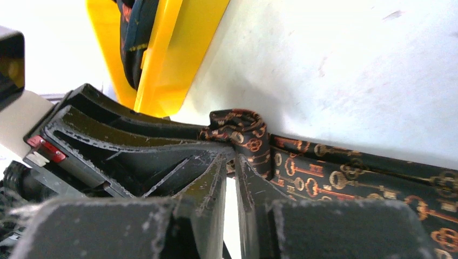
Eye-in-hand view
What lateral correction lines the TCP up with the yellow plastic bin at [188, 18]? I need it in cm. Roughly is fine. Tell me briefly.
Probably 3 cm left.
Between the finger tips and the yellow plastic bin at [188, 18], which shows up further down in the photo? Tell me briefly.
The finger tips are further down in the photo.
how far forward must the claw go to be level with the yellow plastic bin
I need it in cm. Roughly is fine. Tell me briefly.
10 cm in the pointing direction.
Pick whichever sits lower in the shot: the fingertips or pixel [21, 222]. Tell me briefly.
In the shot, pixel [21, 222] appears lower than the fingertips.
